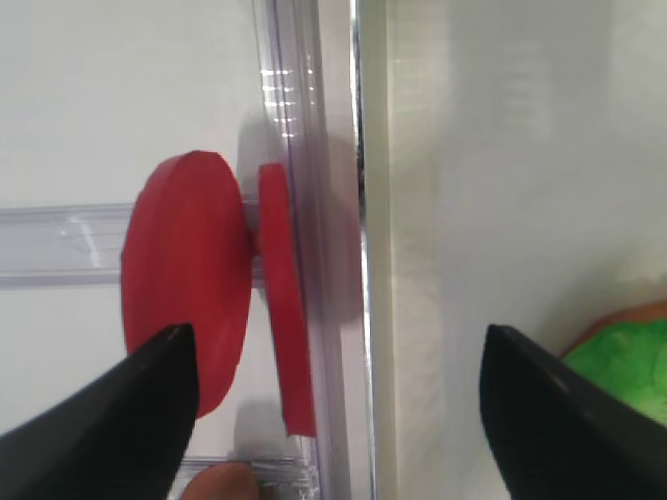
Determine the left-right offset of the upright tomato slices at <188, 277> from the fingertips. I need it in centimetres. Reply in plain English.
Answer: It's 4.1 cm left.
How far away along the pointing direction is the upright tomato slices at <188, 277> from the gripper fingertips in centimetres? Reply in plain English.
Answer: Approx. 2.3 cm.
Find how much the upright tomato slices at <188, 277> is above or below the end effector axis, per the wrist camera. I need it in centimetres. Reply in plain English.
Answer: It's 0.7 cm up.
